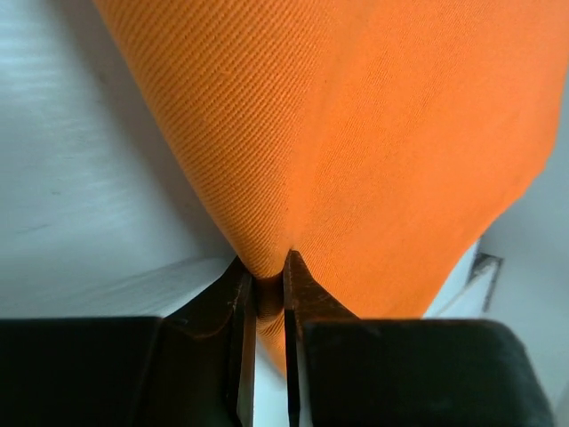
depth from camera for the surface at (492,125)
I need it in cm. About 22.2 centimeters.
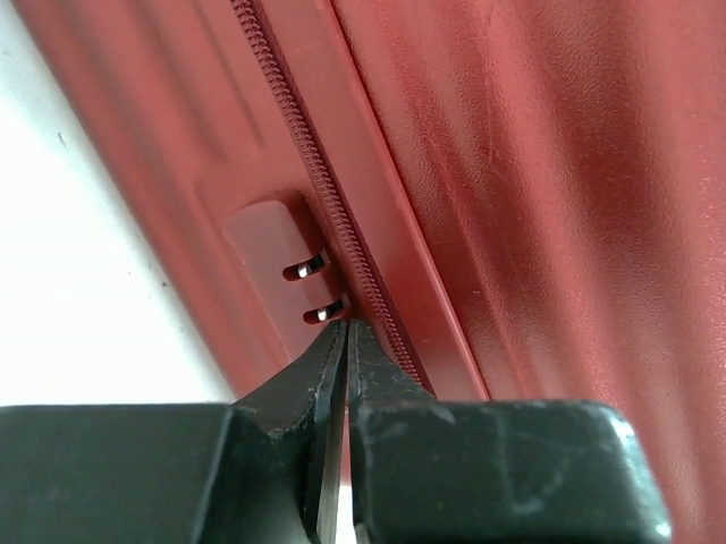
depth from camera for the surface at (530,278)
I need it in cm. About 13.5 centimeters.
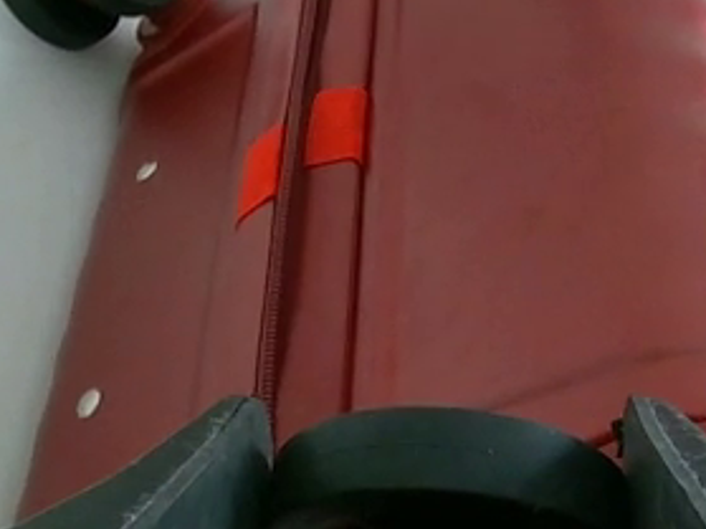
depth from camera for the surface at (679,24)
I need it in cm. About 24.2 centimeters.
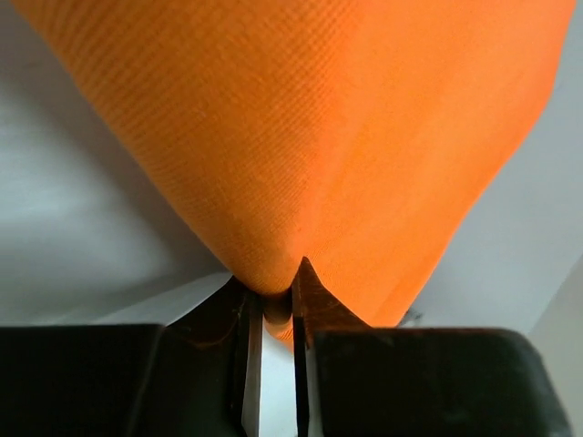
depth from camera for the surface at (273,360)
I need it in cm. About 20.1 centimeters.
